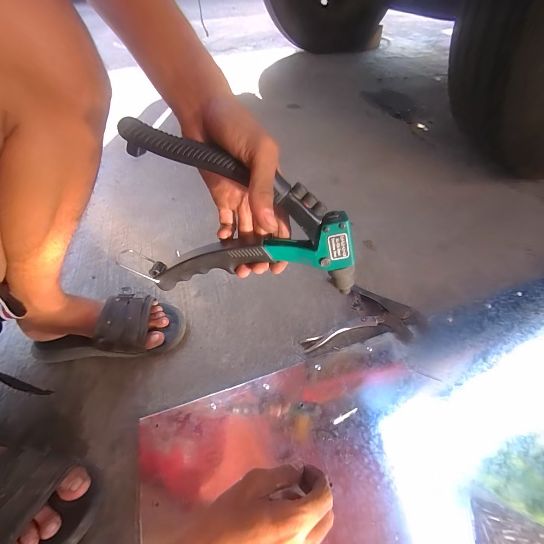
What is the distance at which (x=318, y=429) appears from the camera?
14.77 inches

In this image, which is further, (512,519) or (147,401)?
(147,401)

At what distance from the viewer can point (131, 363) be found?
490mm

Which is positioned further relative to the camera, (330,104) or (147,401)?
(330,104)

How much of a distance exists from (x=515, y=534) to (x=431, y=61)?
207.1cm

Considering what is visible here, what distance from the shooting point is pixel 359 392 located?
403mm

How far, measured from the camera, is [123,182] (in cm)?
88.4

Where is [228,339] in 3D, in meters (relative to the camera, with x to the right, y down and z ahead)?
(-0.078, 0.125, 0.512)

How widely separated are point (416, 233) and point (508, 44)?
2.088ft

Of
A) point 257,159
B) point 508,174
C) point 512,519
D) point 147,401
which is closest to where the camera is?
point 257,159

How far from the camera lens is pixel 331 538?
29.9cm

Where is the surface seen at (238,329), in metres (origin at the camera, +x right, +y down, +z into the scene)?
(-0.063, 0.110, 0.524)

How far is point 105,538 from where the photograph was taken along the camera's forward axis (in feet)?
1.106

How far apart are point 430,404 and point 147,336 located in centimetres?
45.9

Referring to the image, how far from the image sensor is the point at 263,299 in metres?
0.571

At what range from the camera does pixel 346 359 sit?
1.442ft

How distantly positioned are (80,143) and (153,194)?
0.614 m

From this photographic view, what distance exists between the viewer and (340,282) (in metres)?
0.272

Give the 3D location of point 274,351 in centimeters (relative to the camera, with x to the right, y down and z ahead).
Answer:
(0.7, 14.2, 49.1)

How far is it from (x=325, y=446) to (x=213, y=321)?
29.1 centimetres

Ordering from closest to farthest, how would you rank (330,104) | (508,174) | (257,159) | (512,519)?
(257,159) → (512,519) → (508,174) → (330,104)

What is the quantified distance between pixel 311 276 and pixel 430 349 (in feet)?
0.855

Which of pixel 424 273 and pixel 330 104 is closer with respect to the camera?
pixel 424 273
